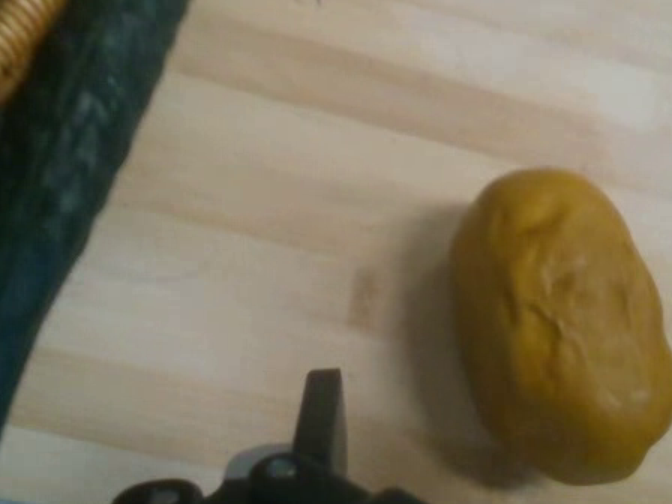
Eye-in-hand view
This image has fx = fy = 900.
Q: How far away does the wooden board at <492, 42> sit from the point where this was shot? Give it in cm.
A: 31.8 centimetres
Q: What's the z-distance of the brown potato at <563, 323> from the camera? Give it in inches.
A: 9.5 inches
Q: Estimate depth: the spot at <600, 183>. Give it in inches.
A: 12.3 inches
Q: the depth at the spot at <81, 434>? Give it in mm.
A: 271 millimetres
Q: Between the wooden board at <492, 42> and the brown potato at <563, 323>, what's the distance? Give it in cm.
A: 12.0 centimetres
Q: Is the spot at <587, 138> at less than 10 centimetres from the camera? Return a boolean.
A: false
